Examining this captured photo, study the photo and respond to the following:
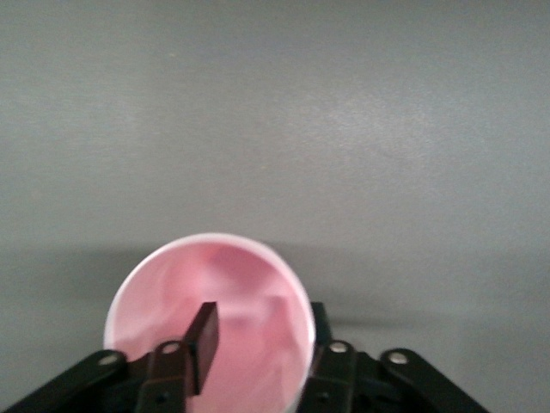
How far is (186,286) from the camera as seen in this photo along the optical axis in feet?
0.569

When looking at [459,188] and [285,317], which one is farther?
[459,188]

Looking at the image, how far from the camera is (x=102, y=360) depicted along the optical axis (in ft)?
0.351

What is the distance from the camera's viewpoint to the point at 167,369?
0.337ft

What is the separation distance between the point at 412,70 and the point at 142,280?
0.638ft

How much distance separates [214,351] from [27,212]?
0.478 ft

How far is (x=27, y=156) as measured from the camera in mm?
198

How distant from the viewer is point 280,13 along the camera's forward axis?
0.659 ft

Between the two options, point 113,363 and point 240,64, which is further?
point 240,64

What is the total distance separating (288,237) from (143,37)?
0.489 ft

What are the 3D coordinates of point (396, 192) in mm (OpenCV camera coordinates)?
(74, -10, 207)

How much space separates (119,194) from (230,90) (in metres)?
0.092

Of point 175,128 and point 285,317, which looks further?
point 175,128

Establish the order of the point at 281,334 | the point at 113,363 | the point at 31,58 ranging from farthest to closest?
the point at 31,58
the point at 281,334
the point at 113,363

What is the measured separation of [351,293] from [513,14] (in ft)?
0.661

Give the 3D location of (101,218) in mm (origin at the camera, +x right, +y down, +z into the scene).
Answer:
(-107, 7, 201)

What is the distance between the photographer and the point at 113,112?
0.199 metres

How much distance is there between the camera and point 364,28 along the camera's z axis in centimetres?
20.3

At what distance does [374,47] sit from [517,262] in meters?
0.164

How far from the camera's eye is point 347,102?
20.4cm

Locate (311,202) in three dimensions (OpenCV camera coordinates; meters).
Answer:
(0.021, -0.003, 0.205)

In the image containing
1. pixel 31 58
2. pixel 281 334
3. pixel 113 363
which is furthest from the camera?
pixel 31 58

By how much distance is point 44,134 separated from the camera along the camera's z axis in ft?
0.650
